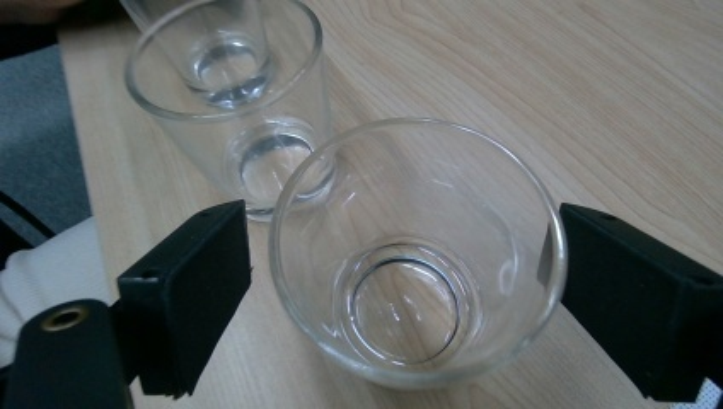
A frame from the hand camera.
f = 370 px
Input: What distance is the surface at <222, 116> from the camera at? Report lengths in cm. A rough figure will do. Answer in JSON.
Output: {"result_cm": 12}
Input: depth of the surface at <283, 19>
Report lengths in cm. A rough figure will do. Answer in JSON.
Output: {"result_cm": 17}
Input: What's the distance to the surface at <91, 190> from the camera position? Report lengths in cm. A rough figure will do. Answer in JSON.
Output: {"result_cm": 22}
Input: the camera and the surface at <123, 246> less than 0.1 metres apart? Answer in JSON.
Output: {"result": false}
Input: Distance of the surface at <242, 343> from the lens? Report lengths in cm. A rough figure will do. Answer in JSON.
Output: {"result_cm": 16}
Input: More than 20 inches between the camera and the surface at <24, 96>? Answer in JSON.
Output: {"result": true}
